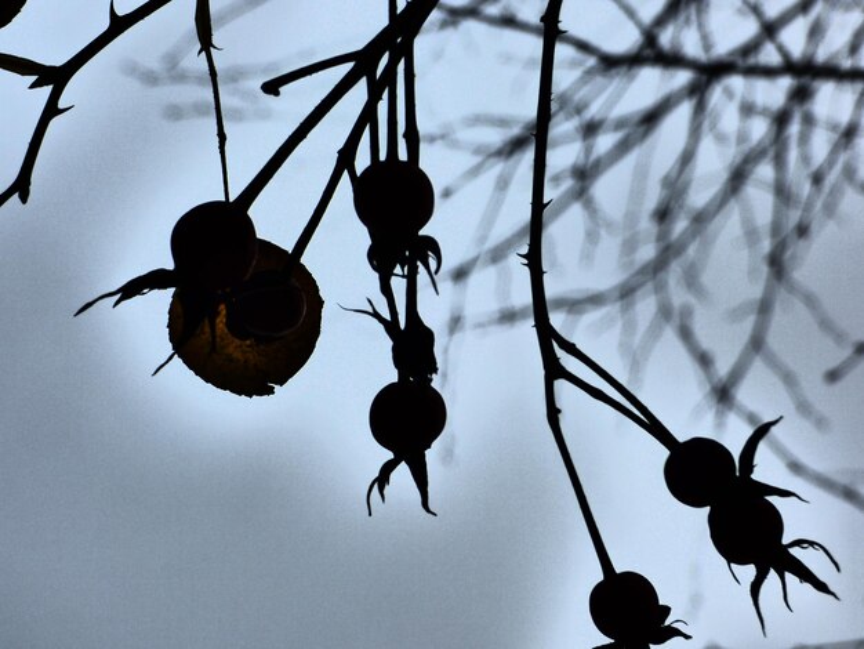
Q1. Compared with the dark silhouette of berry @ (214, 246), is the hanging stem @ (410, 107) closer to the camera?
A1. No.

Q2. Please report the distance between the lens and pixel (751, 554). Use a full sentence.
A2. The depth of pixel (751, 554) is 0.241 m.

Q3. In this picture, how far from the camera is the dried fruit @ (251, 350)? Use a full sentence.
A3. The camera is separated from the dried fruit @ (251, 350) by 0.248 m.

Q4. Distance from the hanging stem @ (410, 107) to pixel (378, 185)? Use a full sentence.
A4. The distance of pixel (378, 185) from the hanging stem @ (410, 107) is about 0.022 m.

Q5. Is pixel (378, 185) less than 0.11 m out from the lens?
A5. No.

